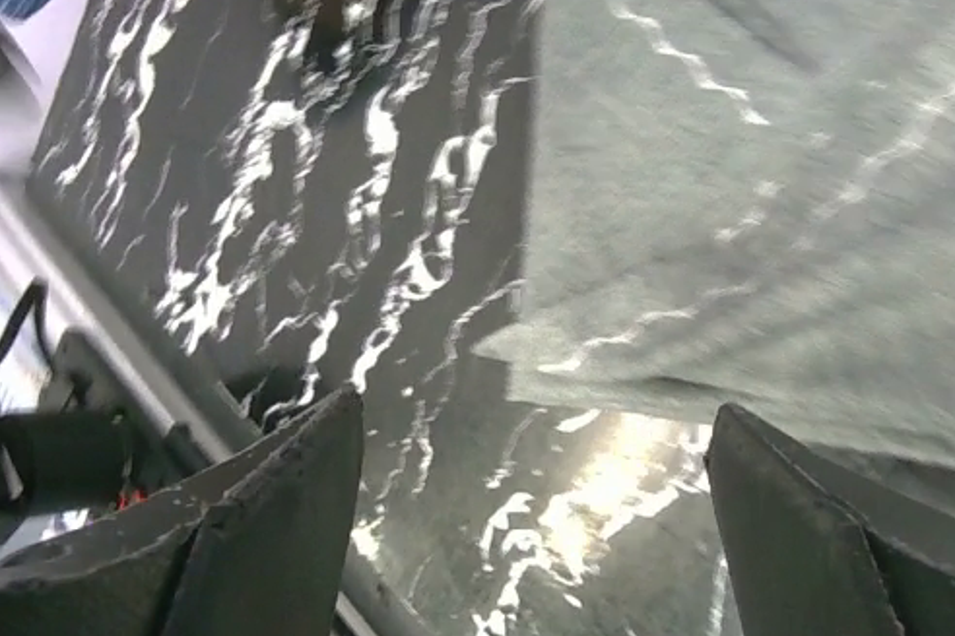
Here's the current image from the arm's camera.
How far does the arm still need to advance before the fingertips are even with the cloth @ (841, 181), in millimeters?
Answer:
111mm.
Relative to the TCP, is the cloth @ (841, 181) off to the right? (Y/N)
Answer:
Y.
